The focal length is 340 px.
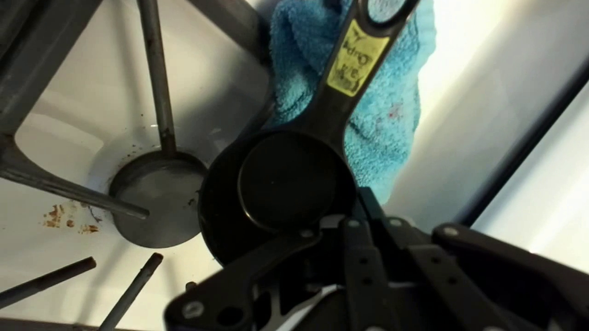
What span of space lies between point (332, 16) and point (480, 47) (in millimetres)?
186

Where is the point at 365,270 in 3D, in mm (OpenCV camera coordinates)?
(19, 28, 93)

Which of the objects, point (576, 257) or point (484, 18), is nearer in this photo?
point (576, 257)

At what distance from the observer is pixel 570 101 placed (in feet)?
0.835

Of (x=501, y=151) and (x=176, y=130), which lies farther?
(x=501, y=151)

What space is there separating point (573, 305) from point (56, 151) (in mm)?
249

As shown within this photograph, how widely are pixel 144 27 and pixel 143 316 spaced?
23.5 centimetres

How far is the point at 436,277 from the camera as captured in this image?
9.0 centimetres

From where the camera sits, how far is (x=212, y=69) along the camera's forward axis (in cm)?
21.8

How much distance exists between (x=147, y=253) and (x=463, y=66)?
1.020ft

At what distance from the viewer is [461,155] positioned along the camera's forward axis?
0.287m

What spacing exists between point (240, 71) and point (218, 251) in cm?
12.3

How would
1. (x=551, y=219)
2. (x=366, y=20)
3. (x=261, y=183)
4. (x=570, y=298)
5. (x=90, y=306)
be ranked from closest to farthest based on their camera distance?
(x=570, y=298) < (x=366, y=20) < (x=261, y=183) < (x=551, y=219) < (x=90, y=306)

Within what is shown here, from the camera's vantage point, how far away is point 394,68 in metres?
0.176

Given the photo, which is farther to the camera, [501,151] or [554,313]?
[501,151]

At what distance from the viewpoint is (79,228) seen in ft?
0.758

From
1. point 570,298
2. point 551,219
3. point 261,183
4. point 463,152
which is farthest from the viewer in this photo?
point 463,152

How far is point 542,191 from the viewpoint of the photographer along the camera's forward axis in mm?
211

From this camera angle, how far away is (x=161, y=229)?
9.12 inches

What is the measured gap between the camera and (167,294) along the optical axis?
0.283 metres

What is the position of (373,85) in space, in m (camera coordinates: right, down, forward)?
(0.041, -0.044, 0.180)

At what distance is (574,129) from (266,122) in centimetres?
19.4

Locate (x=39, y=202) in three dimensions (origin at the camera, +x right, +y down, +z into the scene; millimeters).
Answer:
(-161, 22, 212)
